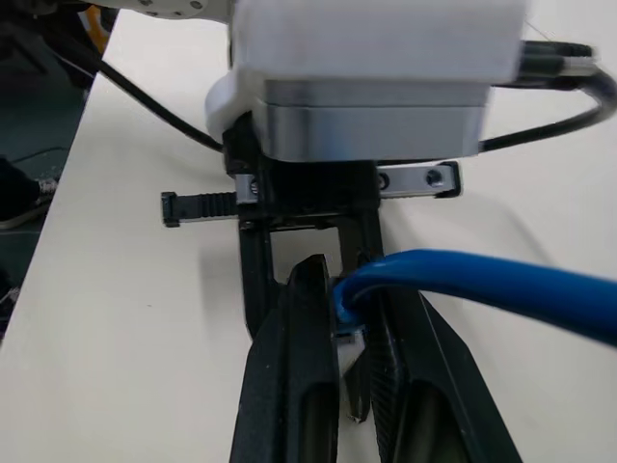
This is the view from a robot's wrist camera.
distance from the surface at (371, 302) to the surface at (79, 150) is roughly 22.2 centimeters
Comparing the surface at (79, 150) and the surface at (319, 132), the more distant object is the surface at (79, 150).
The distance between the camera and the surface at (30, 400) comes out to 14.6 centimeters.
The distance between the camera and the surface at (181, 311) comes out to 16.6 centimeters.
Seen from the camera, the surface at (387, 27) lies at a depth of 6.1 centimeters.
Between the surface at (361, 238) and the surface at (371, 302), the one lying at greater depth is the surface at (361, 238).
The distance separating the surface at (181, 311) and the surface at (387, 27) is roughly 14.2 centimeters.
